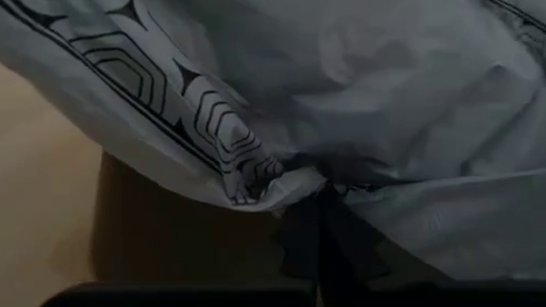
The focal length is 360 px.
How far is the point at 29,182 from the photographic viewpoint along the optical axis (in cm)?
26.6

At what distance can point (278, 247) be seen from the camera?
2.79 inches

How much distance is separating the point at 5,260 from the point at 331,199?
9.18 inches

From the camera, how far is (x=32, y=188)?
10.42 inches

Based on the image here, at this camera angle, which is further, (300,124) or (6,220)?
(6,220)

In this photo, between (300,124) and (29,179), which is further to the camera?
(29,179)

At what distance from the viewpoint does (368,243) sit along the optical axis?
0.235 feet

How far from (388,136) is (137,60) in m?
0.071

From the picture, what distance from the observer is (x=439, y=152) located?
0.104 metres

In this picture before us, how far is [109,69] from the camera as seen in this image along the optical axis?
92 mm

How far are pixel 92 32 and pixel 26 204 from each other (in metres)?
0.220

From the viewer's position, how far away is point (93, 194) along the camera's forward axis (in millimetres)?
286

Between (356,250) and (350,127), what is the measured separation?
4.2cm

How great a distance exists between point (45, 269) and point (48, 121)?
0.125m

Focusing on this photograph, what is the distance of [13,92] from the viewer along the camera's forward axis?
300mm

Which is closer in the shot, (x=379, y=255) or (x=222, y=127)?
(x=379, y=255)

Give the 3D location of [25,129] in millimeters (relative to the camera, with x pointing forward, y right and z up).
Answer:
(287, -195, 19)

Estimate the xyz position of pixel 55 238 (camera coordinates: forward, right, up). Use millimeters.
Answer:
(253, -151, -59)

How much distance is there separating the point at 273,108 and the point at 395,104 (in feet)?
0.116

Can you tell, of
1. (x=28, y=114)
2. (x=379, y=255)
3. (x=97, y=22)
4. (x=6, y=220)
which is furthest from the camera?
(x=28, y=114)

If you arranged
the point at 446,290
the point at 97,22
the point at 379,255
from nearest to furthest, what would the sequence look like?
1. the point at 446,290
2. the point at 379,255
3. the point at 97,22

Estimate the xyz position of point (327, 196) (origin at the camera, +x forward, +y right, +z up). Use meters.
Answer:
(0.101, 0.015, -0.012)

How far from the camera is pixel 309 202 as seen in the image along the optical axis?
3.78 inches
